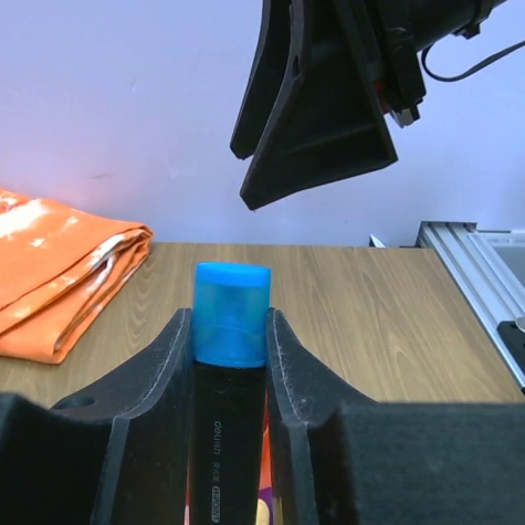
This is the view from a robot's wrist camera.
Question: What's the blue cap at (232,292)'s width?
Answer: Looks like 24 millimetres.

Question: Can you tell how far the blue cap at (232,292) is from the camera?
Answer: It's about 135 millimetres away.

